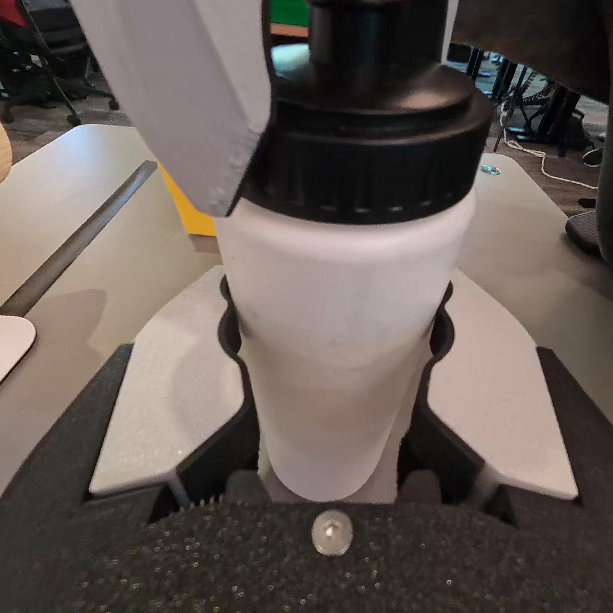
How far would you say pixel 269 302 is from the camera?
8.7 centimetres

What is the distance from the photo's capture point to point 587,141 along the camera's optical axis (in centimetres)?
247.6

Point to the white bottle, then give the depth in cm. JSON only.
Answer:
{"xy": [340, 311], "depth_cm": 8.1}

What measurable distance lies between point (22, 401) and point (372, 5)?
29.7cm

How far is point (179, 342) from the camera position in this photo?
93mm

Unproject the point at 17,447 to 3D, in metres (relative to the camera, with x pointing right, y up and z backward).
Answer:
(-0.173, -0.084, -0.226)

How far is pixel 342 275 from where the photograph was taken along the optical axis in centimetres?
7.3

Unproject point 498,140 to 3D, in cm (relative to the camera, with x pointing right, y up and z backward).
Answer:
(145.5, 125.4, -238.8)

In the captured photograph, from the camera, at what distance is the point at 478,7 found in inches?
9.26

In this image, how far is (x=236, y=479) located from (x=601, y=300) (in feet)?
1.333

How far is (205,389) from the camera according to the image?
7.9cm

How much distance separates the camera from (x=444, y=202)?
0.068 meters

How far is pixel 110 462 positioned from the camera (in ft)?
0.219

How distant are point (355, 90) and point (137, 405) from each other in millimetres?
76

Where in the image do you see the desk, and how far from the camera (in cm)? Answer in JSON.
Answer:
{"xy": [64, 206], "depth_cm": 42.0}

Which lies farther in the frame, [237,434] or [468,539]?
[237,434]

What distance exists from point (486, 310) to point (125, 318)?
28.7cm
